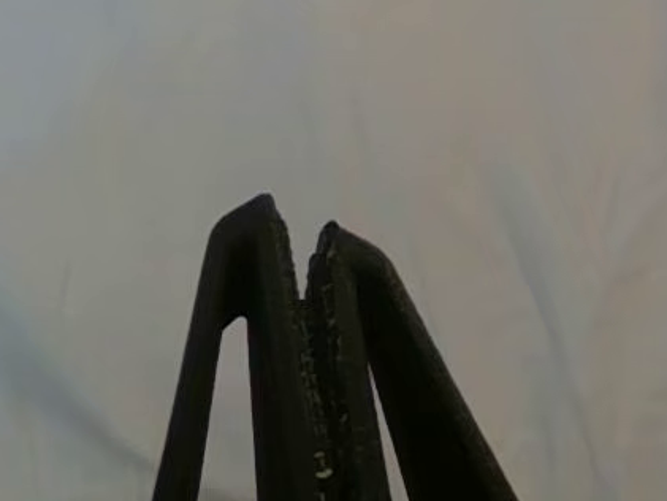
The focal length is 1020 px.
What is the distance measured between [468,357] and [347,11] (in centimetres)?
13.7

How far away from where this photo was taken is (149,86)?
0.406 metres

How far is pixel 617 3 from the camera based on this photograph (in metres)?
0.378

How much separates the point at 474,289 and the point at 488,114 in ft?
0.207

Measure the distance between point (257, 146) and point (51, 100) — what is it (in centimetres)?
9.2

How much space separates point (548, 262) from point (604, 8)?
0.303 ft

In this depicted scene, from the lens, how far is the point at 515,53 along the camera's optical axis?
0.381 meters

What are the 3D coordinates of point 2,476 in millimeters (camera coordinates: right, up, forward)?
(-158, -107, 467)

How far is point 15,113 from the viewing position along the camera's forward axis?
0.420 meters

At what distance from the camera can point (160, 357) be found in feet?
1.328

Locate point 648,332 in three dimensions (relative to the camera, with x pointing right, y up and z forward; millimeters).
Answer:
(108, -29, 368)

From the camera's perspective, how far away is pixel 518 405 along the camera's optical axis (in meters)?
0.376

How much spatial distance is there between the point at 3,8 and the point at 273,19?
0.120 meters

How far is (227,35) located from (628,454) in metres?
0.216

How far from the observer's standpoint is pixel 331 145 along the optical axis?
389 mm

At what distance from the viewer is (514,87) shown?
0.380 metres

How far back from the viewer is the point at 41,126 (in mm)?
416

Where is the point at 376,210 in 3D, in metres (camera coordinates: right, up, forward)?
(0.014, 0.015, 0.384)
